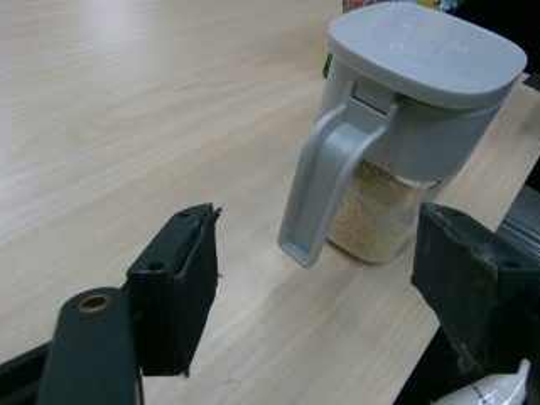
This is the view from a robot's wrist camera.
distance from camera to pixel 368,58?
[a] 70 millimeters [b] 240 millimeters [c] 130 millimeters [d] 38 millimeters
c
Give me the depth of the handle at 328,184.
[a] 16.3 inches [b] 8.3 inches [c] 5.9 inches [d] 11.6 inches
c
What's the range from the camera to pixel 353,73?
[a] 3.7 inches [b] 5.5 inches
b
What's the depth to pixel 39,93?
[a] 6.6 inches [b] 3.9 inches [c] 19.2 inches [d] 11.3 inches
d
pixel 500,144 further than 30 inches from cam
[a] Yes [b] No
b
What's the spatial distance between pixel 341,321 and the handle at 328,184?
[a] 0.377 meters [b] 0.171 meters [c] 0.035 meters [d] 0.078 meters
d
